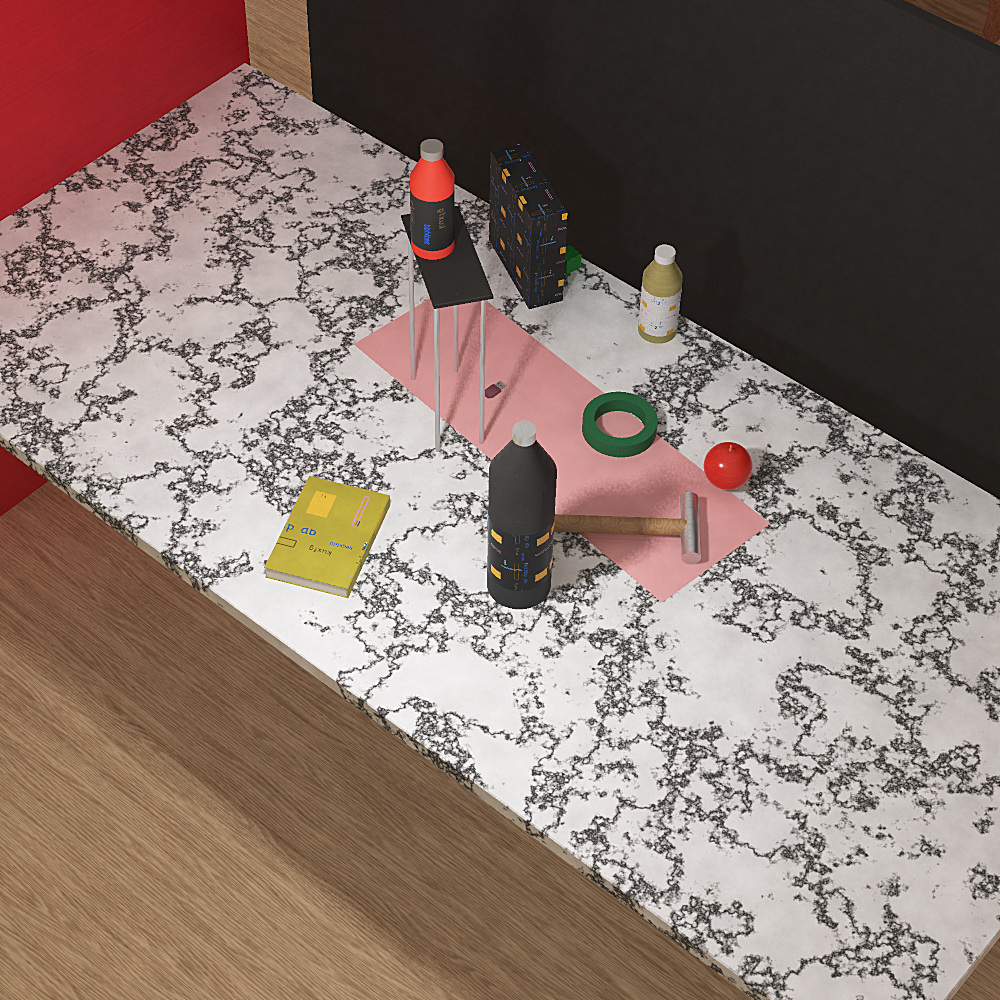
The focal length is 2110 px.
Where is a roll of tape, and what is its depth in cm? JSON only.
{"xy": [616, 443], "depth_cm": 303.2}
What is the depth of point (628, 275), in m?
3.561
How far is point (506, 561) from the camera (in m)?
2.790
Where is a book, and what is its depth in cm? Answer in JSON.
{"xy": [327, 537], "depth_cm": 291.0}
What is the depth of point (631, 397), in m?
3.092
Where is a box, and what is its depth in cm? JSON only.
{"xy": [527, 225], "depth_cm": 313.8}
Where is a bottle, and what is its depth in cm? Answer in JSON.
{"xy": [660, 297], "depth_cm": 313.0}
